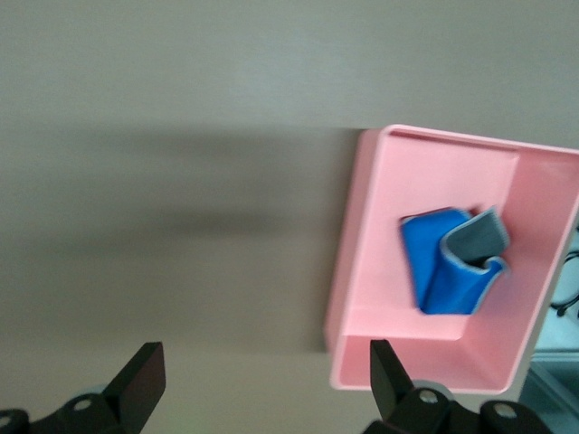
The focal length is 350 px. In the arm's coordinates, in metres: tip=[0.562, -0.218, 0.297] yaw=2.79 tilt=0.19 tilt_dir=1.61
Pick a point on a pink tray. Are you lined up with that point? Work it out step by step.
Pink tray: at (412, 171)
Spot straight below the gripper: (263, 198)
Offset right in the picture ≈ 0.196 m
Offset up in the picture ≈ 0.030 m
Picture right, in the arm's axes = (cos(yaw), sin(yaw)) = (cos(2.79), sin(2.79)) = (-0.939, 0.344)
Picture up, in the arm's axes = (-sin(yaw), cos(yaw)) = (-0.344, -0.939)
Move = offset right × picture right + offset up × picture up = 0.196 × (-0.939, 0.344) + 0.030 × (-0.344, -0.939) = (-0.194, 0.039) m
Goal = tip + move = (0.562, -0.218) + (-0.194, 0.039) = (0.368, -0.179) m
Distance to move = √((-0.194)² + 0.039²) = 0.198 m
Lined up (within 0.02 m)? 0.198 ≥ 0.02, so no
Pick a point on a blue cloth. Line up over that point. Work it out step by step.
Blue cloth: at (450, 285)
Spot straight below the gripper: (263, 198)
Offset right in the picture ≈ 0.241 m
Offset up in the picture ≈ -0.113 m
Picture right, in the arm's axes = (cos(yaw), sin(yaw)) = (cos(2.79), sin(2.79)) = (-0.939, 0.344)
Picture up, in the arm's axes = (-sin(yaw), cos(yaw)) = (-0.344, -0.939)
Move = offset right × picture right + offset up × picture up = 0.241 × (-0.939, 0.344) + (-0.113) × (-0.344, -0.939) = (-0.187, 0.189) m
Goal = tip + move = (0.562, -0.218) + (-0.187, 0.189) = (0.375, -0.029) m
Distance to move = √((-0.187)² + 0.189²) = 0.266 m
Lined up before moving (within 0.02 m)? 0.266 ≥ 0.02, so no
